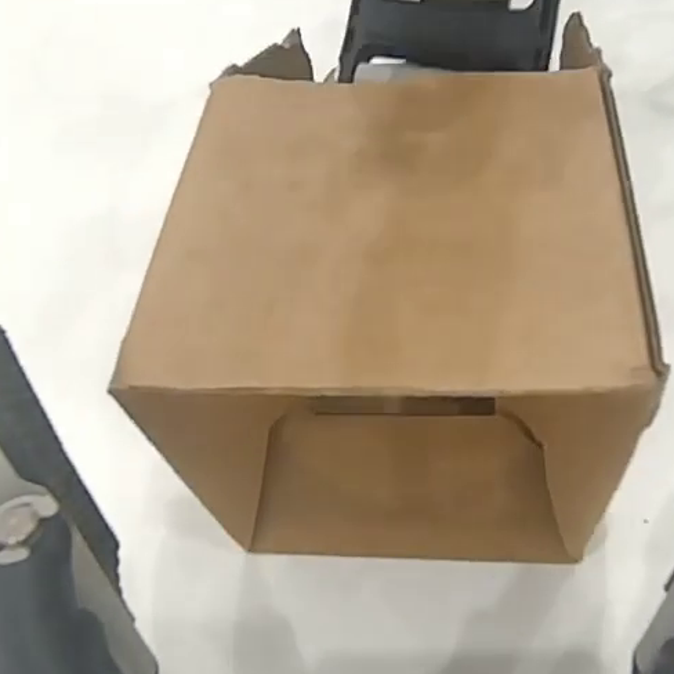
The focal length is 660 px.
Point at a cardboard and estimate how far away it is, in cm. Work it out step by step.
Location: (394, 337)
Edge pixels: (134, 313), (649, 285)
Size in pixels = √((649 − 134)² + (313 − 285)²) = 516 px
True size ≈ 8.2 cm
Distance from the camera = focal length × true size ÷ size in pixels = 660 × 8.2 ÷ 516 = 10.5 cm
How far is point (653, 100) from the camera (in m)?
0.251
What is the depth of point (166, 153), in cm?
26.0
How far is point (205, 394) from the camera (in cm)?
10.0
